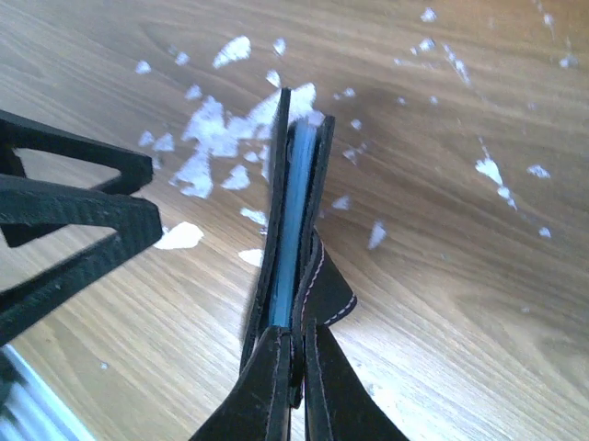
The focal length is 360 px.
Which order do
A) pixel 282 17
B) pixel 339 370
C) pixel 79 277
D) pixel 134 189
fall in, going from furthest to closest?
pixel 282 17 > pixel 134 189 > pixel 79 277 > pixel 339 370

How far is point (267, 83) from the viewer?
0.210m

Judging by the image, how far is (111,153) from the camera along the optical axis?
172 millimetres

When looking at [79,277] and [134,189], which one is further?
[134,189]

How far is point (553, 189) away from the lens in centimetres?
15.3

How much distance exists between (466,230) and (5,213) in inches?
6.78

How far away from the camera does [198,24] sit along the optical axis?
0.766ft

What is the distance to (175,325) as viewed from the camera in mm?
223

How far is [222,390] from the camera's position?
20.7 cm

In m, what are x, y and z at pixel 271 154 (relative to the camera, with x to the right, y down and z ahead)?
(-0.014, -0.038, 0.205)

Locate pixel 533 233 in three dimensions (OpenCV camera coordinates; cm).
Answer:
(10.3, 0.5, 15.4)

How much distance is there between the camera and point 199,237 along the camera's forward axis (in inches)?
8.70

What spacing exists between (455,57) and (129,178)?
17.0 cm

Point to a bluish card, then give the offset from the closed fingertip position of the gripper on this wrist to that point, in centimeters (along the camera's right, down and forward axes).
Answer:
(290, 211), offset (-0.2, -3.6, 2.7)

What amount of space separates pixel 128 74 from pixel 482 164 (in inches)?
9.36

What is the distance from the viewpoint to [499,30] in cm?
16.5

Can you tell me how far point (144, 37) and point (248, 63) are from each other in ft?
0.302

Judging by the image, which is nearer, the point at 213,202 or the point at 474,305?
the point at 474,305
